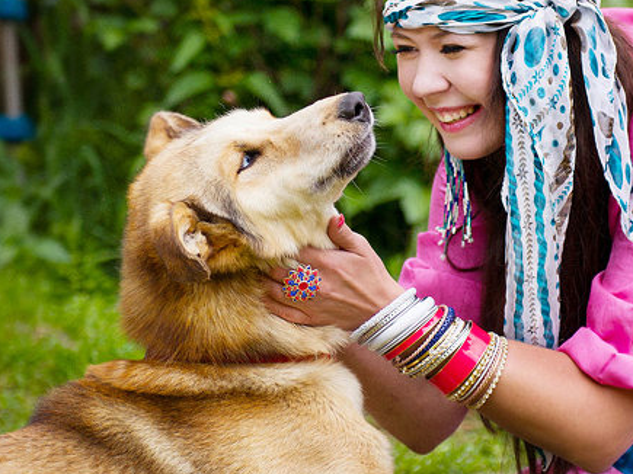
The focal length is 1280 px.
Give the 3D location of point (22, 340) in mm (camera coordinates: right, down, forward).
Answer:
(-1177, 418, 5173)

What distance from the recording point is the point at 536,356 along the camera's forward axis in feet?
8.92

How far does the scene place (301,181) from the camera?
287 cm

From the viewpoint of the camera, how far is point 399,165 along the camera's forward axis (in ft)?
18.5

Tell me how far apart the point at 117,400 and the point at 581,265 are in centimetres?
111

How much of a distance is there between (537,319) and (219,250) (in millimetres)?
741

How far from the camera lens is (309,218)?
9.56 ft

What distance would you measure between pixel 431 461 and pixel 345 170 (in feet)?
5.17

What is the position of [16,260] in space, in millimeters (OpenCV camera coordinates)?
(-1380, 111, 5950)

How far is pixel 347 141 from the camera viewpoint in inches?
114

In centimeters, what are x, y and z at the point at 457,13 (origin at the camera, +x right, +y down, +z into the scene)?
(31, -48, 276)

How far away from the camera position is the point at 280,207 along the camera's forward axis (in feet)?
9.43

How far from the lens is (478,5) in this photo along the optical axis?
2.75 metres

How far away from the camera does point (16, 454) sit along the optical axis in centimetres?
279

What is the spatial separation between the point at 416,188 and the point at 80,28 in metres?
2.00

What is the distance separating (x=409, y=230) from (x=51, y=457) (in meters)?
3.19

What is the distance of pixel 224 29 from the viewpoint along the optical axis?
5.60 meters
